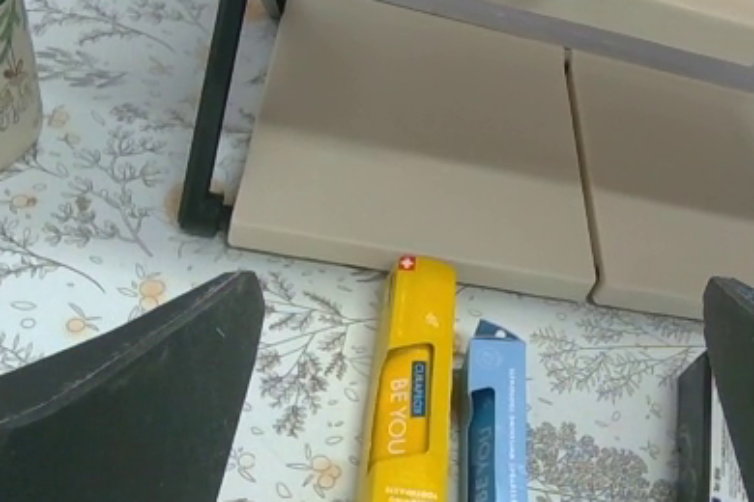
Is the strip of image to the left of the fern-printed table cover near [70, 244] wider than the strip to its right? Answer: No
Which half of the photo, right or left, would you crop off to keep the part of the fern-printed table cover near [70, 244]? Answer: Right
